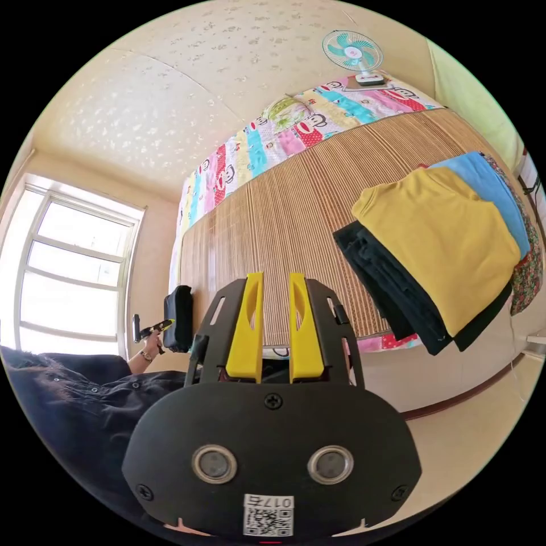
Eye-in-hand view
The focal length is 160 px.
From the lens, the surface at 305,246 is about 48.9 centimetres away.
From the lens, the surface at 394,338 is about 29.9 centimetres away.
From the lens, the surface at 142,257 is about 117.7 centimetres away.
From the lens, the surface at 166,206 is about 137.7 centimetres away.
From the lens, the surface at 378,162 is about 38.0 centimetres away.
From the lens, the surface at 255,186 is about 67.5 centimetres away.
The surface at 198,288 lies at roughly 81.2 centimetres from the camera.
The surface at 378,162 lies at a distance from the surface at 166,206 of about 183.8 centimetres.
